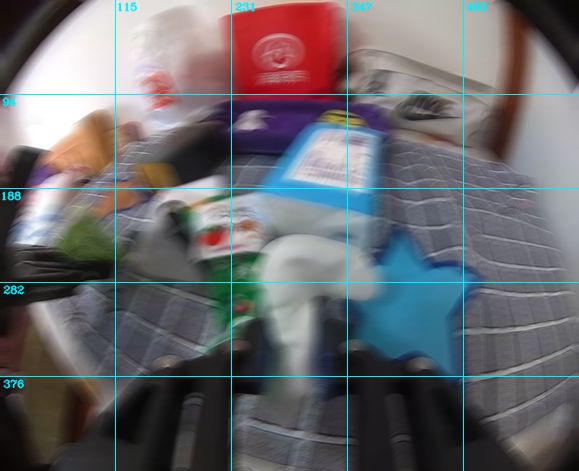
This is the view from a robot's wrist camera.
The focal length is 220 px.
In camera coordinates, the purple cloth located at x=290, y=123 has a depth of 0.384 m.
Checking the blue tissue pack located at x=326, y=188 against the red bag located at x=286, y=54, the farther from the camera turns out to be the red bag.
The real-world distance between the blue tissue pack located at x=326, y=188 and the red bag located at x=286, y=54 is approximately 0.399 m.
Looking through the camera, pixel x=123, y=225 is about 0.239 m away.
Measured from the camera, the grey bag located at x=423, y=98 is 0.318 m away.
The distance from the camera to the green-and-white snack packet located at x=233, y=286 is 0.169 m.
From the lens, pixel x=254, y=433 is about 0.104 m away.
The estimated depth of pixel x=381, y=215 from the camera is 0.222 m.
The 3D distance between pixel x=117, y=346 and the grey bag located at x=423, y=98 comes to 0.601 m.
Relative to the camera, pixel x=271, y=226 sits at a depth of 0.191 m.
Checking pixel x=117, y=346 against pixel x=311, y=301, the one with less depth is pixel x=311, y=301.
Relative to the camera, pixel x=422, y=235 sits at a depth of 0.201 m.
